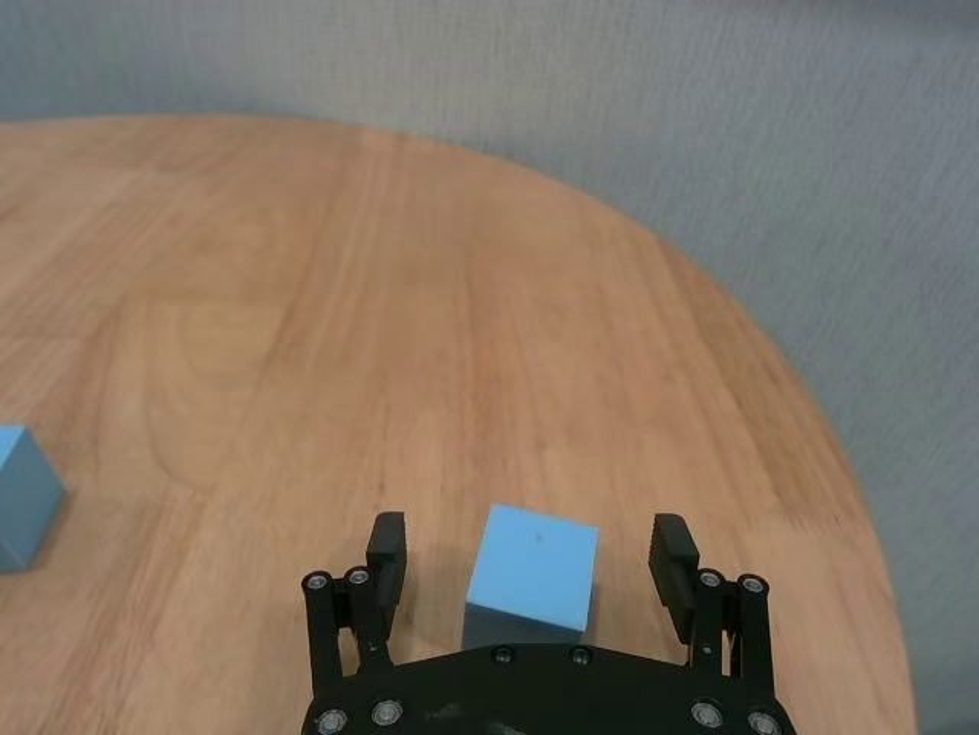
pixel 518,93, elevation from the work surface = 0.040 m
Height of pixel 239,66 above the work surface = 0.028 m
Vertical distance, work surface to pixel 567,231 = 0.000 m
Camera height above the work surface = 0.168 m
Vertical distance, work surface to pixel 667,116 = 0.041 m
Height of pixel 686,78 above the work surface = 0.066 m
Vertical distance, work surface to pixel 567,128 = 0.022 m
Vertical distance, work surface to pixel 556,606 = 0.030 m
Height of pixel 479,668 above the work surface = 0.055 m
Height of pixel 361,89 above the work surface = 0.026 m
